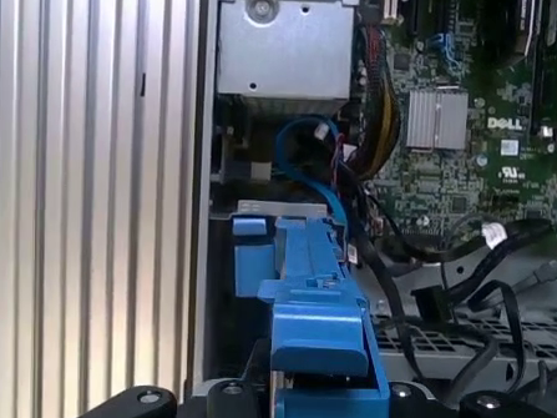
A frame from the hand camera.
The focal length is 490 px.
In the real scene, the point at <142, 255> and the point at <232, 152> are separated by 17.9 centimetres, point to point.
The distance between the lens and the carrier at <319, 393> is 10.4 centimetres.
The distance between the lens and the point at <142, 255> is 40.7 centimetres.
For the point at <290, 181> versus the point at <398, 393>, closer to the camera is the point at <398, 393>.
